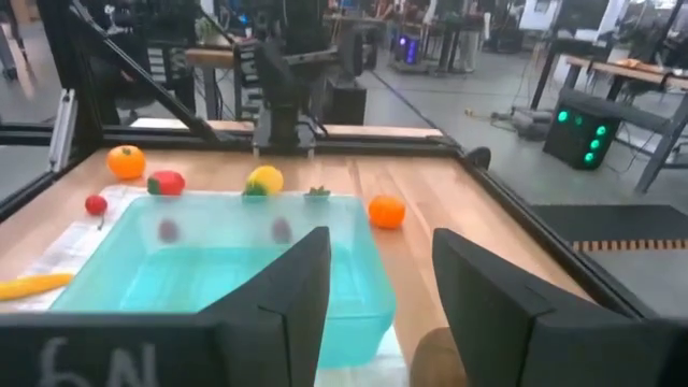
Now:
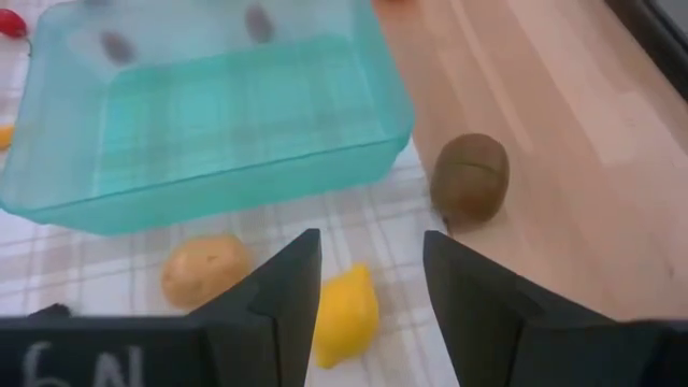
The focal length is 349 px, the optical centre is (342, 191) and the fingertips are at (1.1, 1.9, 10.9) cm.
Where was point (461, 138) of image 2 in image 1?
[436, 330]
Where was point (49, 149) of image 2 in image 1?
[90, 293]
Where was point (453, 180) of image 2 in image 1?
[428, 365]
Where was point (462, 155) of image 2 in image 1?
[437, 344]
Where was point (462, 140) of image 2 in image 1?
[437, 332]
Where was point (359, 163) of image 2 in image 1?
[349, 338]
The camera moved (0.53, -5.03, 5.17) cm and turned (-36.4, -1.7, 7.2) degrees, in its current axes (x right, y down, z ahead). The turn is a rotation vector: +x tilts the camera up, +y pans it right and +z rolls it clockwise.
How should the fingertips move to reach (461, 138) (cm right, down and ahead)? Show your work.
Match in image 1: (436, 330)
Lens distortion: small
With the camera's turn undone = (436, 330) rotated by (36.4, 1.7, -7.2) degrees = (447, 87)
Parallax in y = 87 - 138 = -51 px
Pixels from centre = 87 - 191 = -104 px
Depth = (focal length * move down - pixels from centre * move ahead) / parallax = (349 * (-5.03) - (-104) * 5.17) / (-51) = (-1755.47 - (-537.68)) / (-51) = -1217.79 / (-51) = 23.9 cm
Right of the camera = (x - centre x) * depth / focal length = (461 - 342) * 23.9 / 349 = 8.1 cm
Down from the camera = (y - centre y) * depth / focal length = (138 - 191) * 23.9 / 349 = -3.6 cm
From the fingertips = (right, down, depth) - fingertips = (8.1, -3.6, 23.9) - (1.1, 1.9, 10.9) = (7.0, -5.5, 13.0) cm
Between the fingers? no
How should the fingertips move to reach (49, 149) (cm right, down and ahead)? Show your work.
Match in image 1: (90, 293)
Lens distortion: small
With the camera's turn undone = (90, 293) rotated by (36.4, 1.7, -7.2) degrees = (107, 95)
Parallax in x = 107 - 49 = 58 px
Pixels from centre = 107 - 342 = -235 px
Depth = (focal length * move right - pixels from centre * move ahead) / parallax = (349 * 0.53 - (-235) * 5.17) / 58 = (184.97 - (-1214.95)) / 58 = 1399.92 / 58 = 24.1 cm
Right of the camera: about -20.5 cm
Down from the camera: about -2.9 cm
From the fingertips = (right, down, depth) - fingertips = (-20.5, -2.9, 24.1) - (1.1, 1.9, 10.9) = (-21.6, -4.8, 13.2) cm
Between the fingers? no
